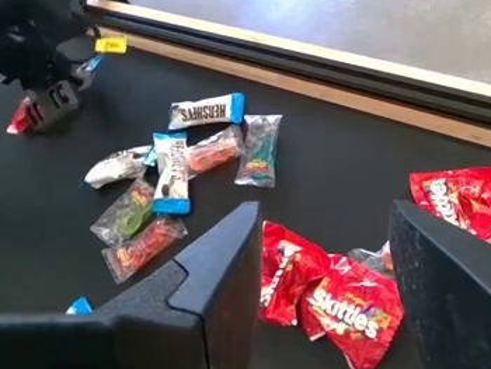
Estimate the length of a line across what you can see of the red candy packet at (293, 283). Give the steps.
Actual span ≈ 7.0 cm
Opposite edges: (292, 325), (295, 234)
Span in pixels = √((295 - 292)² + (325 - 234)²) = 91 px
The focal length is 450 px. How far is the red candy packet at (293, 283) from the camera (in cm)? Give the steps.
Distance = focal length × actual span / span in pixels = 450 × 7.0 / 91 = 34.6 cm
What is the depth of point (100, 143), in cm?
51.2
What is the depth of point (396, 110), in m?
0.41
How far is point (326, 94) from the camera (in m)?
0.45
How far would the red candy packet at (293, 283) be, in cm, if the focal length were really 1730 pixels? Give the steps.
Distance = focal length × actual span / span in pixels = 1730 × 7.0 / 91 = 133.1 cm
